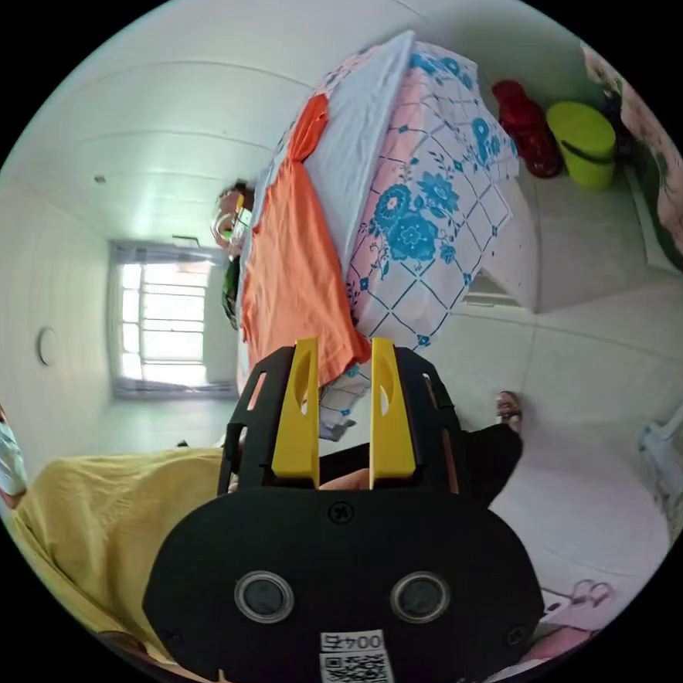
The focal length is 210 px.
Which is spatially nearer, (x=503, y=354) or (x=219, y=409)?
(x=503, y=354)

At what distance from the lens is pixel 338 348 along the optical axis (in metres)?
0.20

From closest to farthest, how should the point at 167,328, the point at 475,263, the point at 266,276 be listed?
the point at 475,263, the point at 266,276, the point at 167,328

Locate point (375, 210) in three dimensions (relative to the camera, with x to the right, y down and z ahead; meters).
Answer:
(0.030, -0.120, 0.178)

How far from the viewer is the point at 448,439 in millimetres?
65

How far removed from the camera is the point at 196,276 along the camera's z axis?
2.85 metres

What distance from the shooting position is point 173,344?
9.202ft

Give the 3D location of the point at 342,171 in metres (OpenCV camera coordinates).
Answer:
(0.000, -0.216, 0.226)

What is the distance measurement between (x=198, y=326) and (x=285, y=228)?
3.39 m

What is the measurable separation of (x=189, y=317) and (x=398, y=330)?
12.026ft

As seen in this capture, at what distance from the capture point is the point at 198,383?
3.10 meters

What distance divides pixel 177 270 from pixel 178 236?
70.1cm

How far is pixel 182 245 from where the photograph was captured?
8.085ft

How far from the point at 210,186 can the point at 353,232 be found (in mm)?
1711

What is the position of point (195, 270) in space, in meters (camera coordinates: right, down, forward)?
(-2.264, -1.105, 2.815)

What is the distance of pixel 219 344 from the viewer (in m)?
3.21

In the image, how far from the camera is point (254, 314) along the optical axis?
61.6 cm

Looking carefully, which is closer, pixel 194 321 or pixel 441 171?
pixel 441 171

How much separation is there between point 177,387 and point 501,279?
396.2 cm

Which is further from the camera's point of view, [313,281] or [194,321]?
[194,321]

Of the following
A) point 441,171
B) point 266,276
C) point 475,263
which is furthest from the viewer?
point 266,276

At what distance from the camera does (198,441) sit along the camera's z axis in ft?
7.31

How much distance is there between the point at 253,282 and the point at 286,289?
38.9 cm
